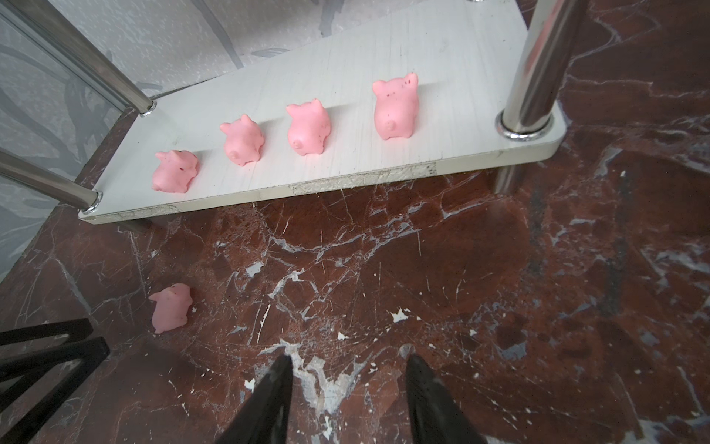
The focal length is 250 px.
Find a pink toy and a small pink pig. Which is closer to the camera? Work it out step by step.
Pink toy: pixel (398, 99), depth ≈ 17.3 cm
Small pink pig: pixel (245, 137), depth ≈ 22.2 cm
Compare the depths: 17.3 < 22.2
Closer: pink toy
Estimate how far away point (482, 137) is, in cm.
16.7
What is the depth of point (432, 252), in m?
0.210
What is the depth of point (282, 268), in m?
0.255
